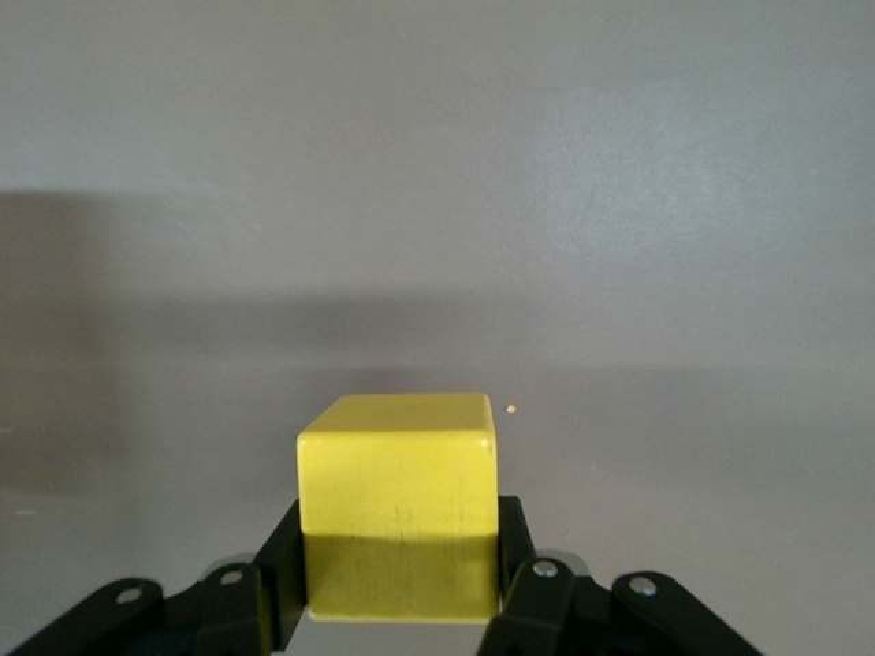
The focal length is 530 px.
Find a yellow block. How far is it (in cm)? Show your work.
Position in the image: (397, 468)
Edges: (301, 507), (496, 507)
Size in the image = 496 - 301 = 195 px
True size ≈ 4.7 cm
Depth = focal length * true size / size in the image = 530 * 4.7 / 195 = 12.8 cm
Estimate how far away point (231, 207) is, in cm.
28.2
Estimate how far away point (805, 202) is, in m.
0.254
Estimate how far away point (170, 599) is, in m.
0.113
